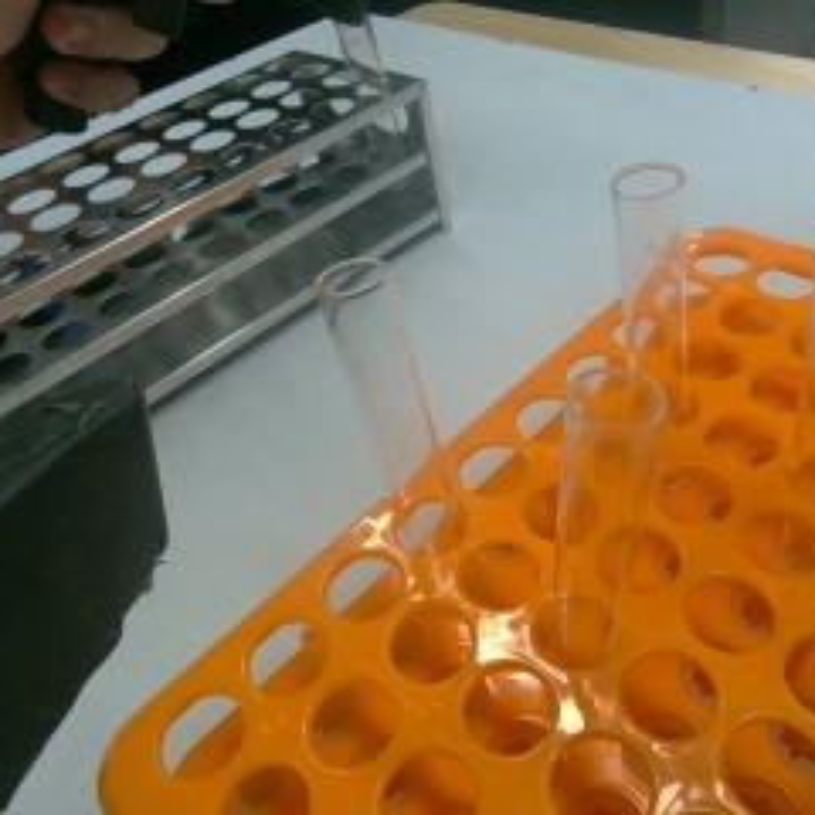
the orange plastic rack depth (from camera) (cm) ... 15
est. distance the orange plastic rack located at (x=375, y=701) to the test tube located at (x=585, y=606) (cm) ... 5
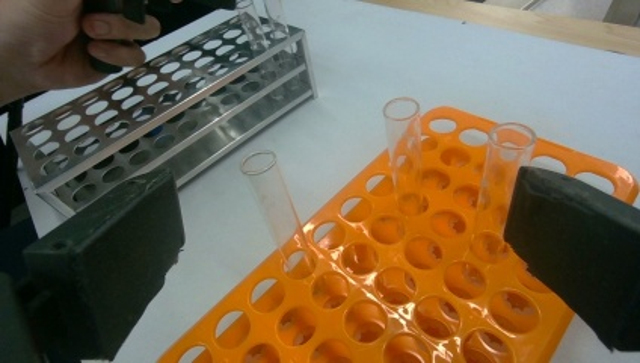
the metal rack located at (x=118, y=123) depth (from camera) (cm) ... 25
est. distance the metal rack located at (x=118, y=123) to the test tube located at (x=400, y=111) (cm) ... 22
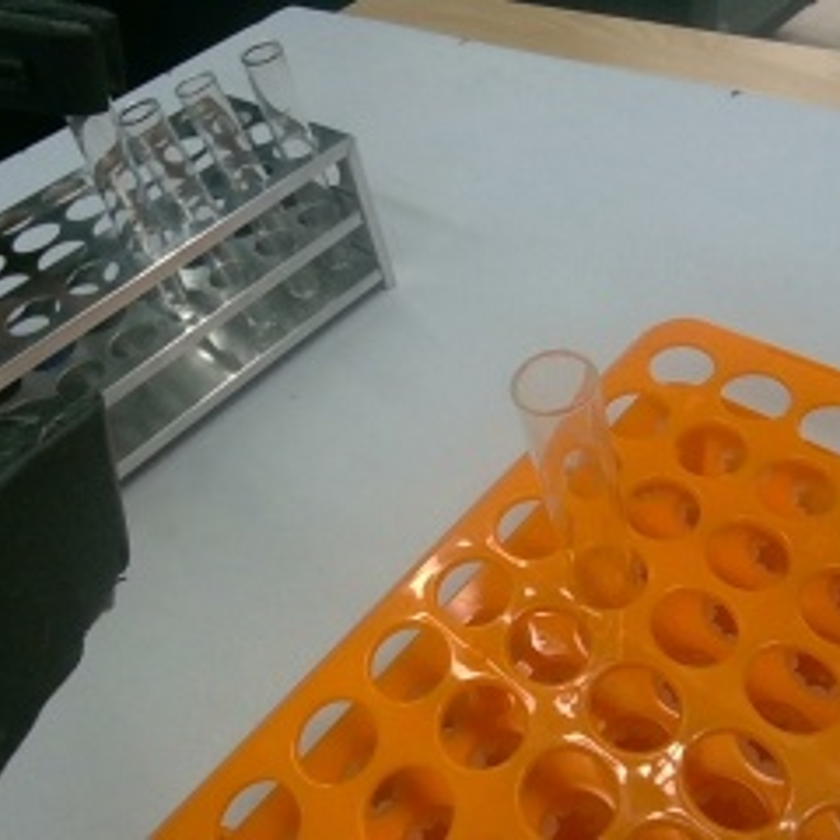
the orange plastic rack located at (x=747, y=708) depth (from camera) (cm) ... 15
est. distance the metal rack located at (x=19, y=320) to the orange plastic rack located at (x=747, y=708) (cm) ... 25
